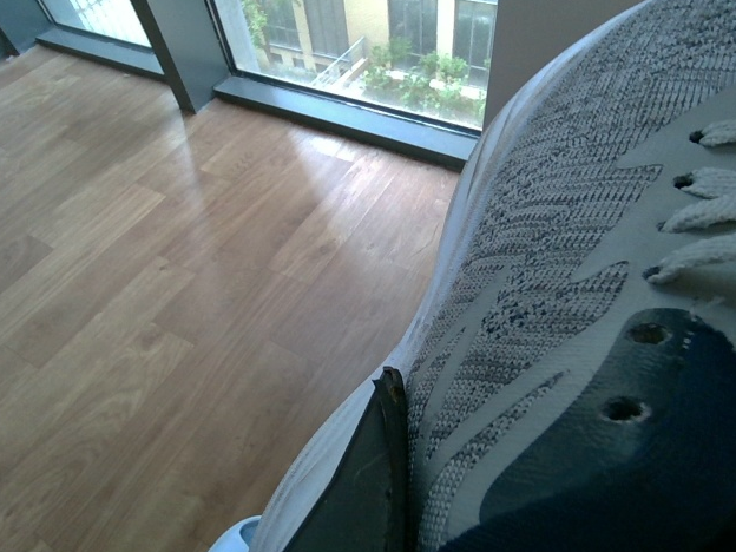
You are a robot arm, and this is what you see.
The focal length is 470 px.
I want to know how far the surface at (x=671, y=307) is from the camera. 6.6 centimeters, roughly.
What is the depth value of the surface at (x=112, y=202)? I'd estimate 131.4 centimeters.
The surface at (x=19, y=357) from the surface at (x=74, y=144), distance? The distance is about 84.4 centimeters.
Of the surface at (x=560, y=405) and the surface at (x=169, y=427), is the latter farther from the camera? Reply YES or NO. YES.
Give the depth of the surface at (x=74, y=144) relative to the camera. About 153.6 centimeters.
Compare the depth of the surface at (x=19, y=357) and the surface at (x=73, y=249). Which is farther? The surface at (x=73, y=249), it's more distant.
